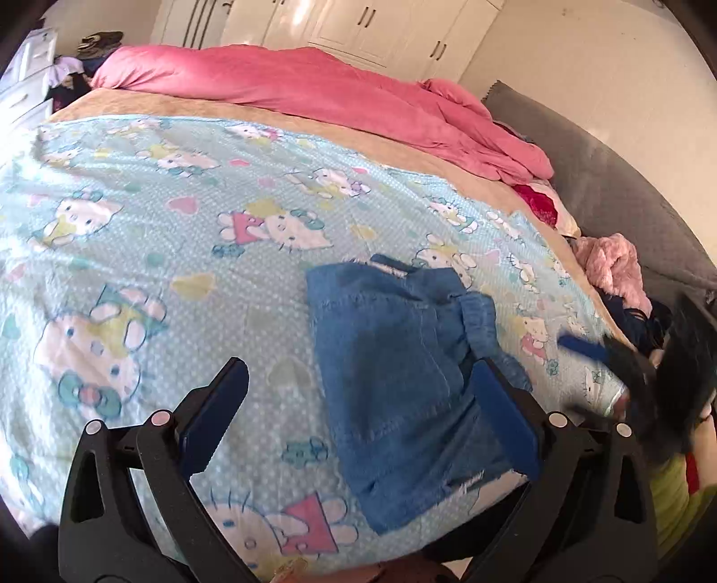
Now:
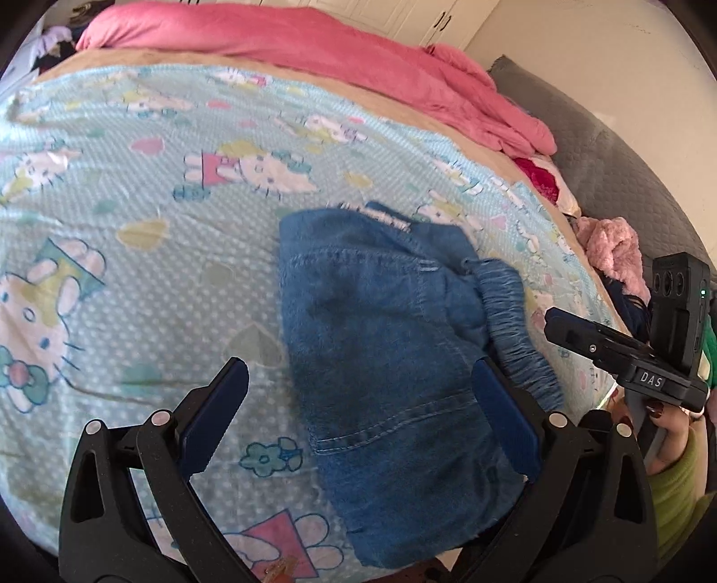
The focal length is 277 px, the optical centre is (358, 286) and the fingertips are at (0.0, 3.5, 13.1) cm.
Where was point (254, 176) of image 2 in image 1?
[278, 235]
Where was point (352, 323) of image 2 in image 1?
[367, 350]
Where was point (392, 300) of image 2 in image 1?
[398, 330]
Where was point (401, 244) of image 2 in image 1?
[402, 287]
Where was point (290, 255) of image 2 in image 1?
[320, 301]
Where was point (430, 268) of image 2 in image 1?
[423, 306]
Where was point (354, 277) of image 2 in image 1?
[369, 315]
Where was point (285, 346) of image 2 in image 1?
[312, 372]
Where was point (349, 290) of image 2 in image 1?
[366, 325]
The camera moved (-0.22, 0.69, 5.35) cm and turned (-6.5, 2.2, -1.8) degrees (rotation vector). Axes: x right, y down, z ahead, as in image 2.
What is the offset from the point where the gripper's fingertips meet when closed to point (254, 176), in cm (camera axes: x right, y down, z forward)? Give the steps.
Same point in image 1: (278, 235)
Lens distortion: too large to triangulate
Depth by eye ~ 21.2 cm
Right of the camera ~ -8.9 cm
Down from the camera ~ -9.4 cm
From the fingertips = (right, down, depth) - fingertips = (-8.9, -9.4, 21.2) - (0.0, 3.5, 13.1) = (-8.9, -12.9, 8.1) cm
Between the fingers? no
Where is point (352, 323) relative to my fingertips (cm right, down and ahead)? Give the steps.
Same point in image 1: (367, 350)
Lens distortion: small
With the camera's turn undone = (367, 350) rotated by (6.5, -2.2, 1.8) degrees = (355, 318)
Parallax in y = 318 - 323 = -5 px, too small to triangulate
Depth by eye ~ 13.2 cm
Right of the camera = (x - centre x) * depth / focal length = (352 - 358) * 13.2 / 277 = -0.3 cm
Down from the camera = (y - centre y) * depth / focal length = (323 - 286) * 13.2 / 277 = 1.8 cm
From the fingertips = (right, down, depth) - fingertips = (-0.3, 1.8, 13.2) - (0.0, 3.5, 13.1) = (-0.3, -1.7, 0.1) cm
Between the fingers? maybe
